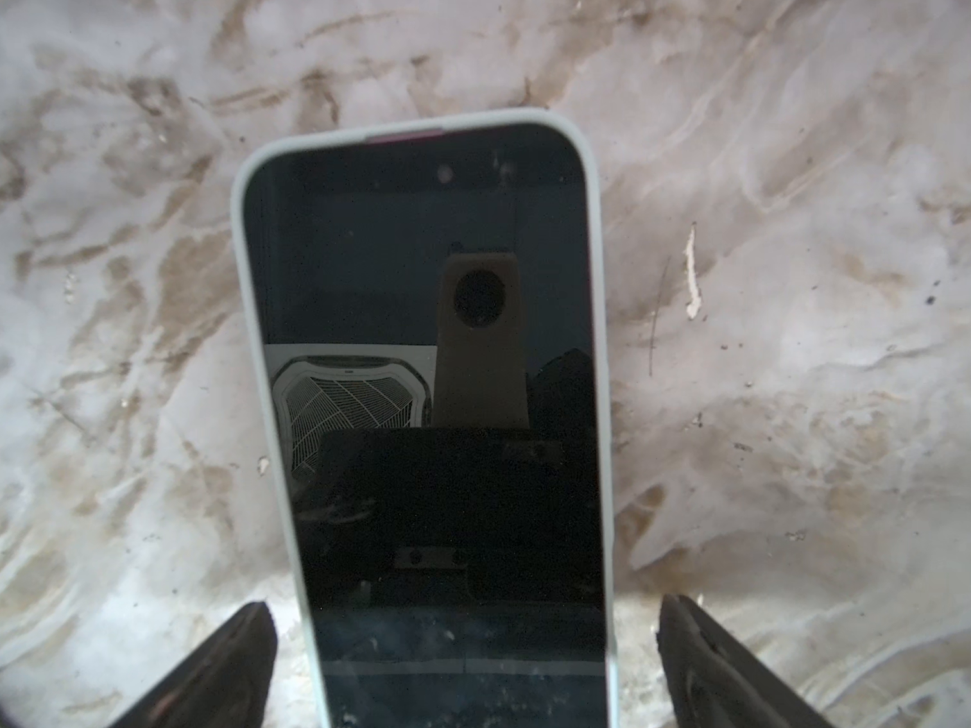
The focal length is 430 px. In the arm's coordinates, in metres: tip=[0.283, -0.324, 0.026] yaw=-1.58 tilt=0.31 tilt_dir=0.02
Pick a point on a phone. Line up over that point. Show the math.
Phone: at (419, 237)
Spot straight below the gripper: (464, 591)
Error right in the image ≈ -0.010 m
Error up in the image ≈ 0.080 m
Image right, in the arm's axes = (cos(yaw), sin(yaw)) = (cos(-1.58), sin(-1.58)) = (-0.009, -1.000)
Image up, in the arm's axes = (-sin(yaw), cos(yaw)) = (1.000, -0.009)
Move = error right × image right + error up × image up = -0.010 × (-0.009, -1.000) + 0.080 × (1.000, -0.009) = (0.080, 0.009) m
New position = tip + move = (0.283, -0.324) + (0.080, 0.009) = (0.363, -0.315) m
Length of the move = √(0.080² + 0.009²) = 0.081 m
Lined up before the move (within 0.02 m)? 0.081 ≥ 0.02, so no
